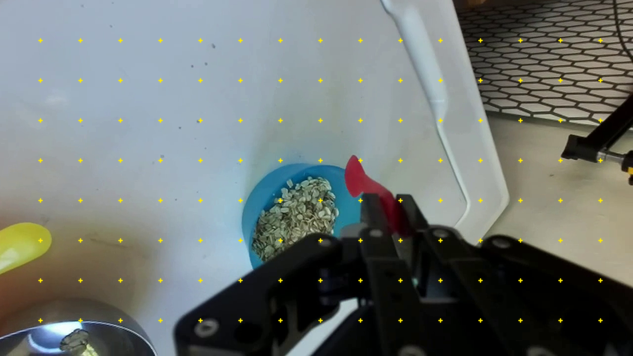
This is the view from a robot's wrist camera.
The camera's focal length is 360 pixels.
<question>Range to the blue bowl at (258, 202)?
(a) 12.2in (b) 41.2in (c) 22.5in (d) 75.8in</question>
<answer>(a)</answer>
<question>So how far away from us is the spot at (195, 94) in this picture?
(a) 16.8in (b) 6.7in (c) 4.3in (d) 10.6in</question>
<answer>(d)</answer>
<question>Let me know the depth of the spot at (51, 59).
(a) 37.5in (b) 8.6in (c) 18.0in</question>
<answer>(b)</answer>
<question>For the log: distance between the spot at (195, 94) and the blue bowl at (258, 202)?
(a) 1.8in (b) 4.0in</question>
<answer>(b)</answer>
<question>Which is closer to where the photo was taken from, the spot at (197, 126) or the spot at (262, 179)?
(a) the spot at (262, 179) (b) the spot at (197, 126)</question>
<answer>(b)</answer>
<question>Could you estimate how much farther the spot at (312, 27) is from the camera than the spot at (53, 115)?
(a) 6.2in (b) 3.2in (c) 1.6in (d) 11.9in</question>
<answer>(b)</answer>
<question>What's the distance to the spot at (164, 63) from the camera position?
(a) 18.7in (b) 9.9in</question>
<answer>(b)</answer>
